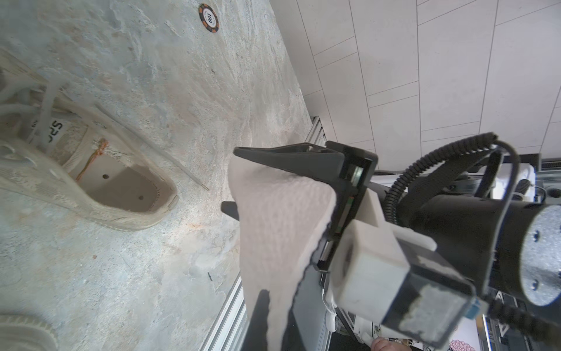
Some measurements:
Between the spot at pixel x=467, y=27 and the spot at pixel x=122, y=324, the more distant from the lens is the spot at pixel x=467, y=27.
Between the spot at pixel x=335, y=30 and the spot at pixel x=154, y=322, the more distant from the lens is the spot at pixel x=335, y=30.
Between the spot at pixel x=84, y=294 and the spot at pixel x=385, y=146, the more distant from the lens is the spot at pixel x=385, y=146.
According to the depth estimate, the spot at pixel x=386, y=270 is 7.0 centimetres from the camera.
